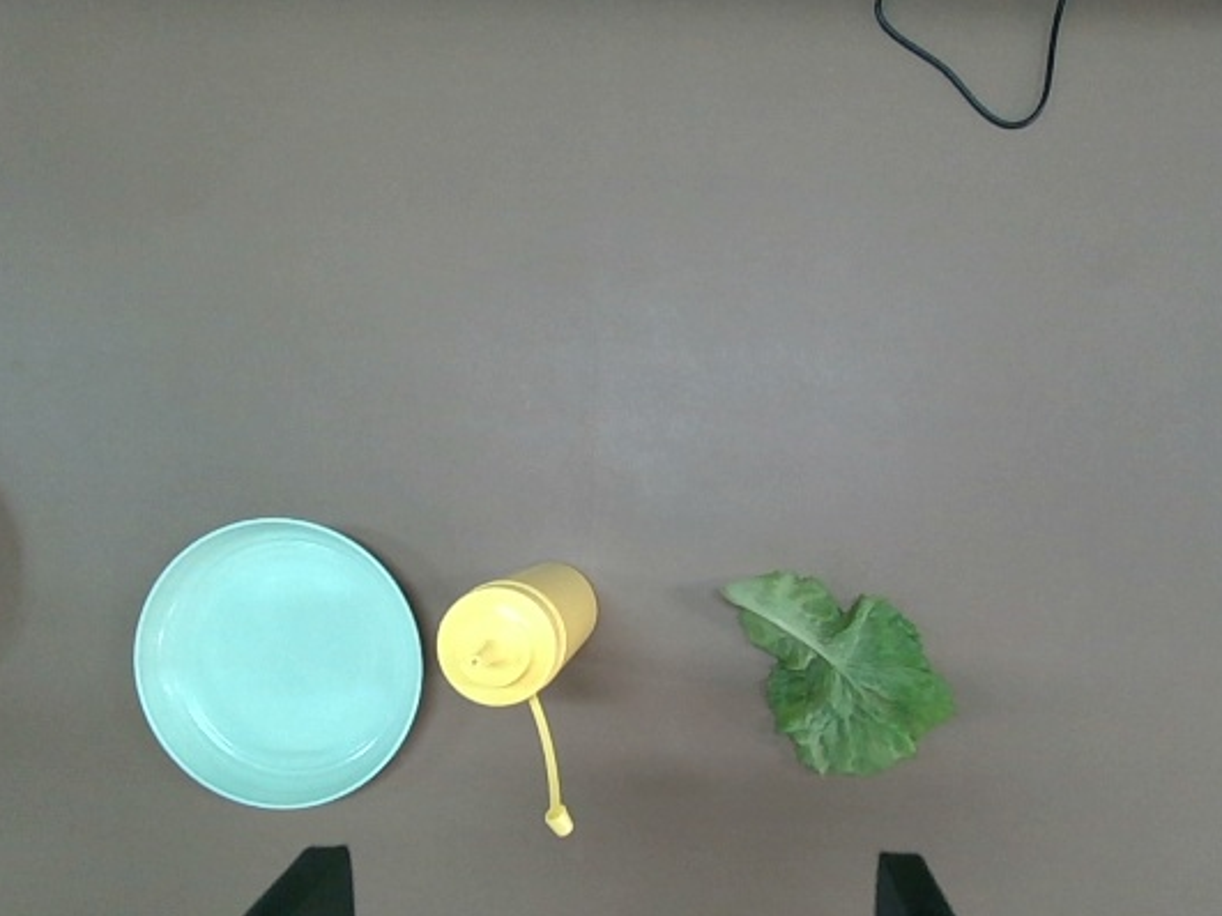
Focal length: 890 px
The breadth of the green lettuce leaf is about 11 cm.
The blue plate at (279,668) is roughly 20 cm across.
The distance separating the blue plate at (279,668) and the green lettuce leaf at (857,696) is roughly 40 cm.
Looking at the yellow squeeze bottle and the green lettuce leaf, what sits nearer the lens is the yellow squeeze bottle.
